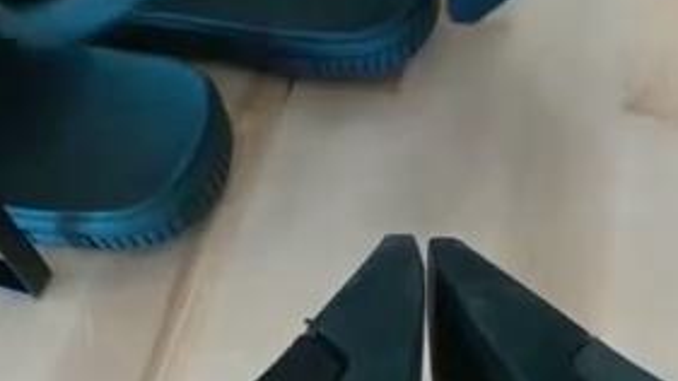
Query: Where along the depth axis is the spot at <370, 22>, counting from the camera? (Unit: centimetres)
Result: I'd say 30.0 centimetres.
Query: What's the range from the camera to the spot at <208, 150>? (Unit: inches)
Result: Around 11.1 inches.
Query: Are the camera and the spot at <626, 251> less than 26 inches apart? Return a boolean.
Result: True
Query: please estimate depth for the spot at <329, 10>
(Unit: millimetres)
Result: Roughly 304 millimetres from the viewpoint.
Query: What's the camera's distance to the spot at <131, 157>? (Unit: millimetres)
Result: Depth: 276 millimetres.
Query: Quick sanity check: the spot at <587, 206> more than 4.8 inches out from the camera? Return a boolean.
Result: True
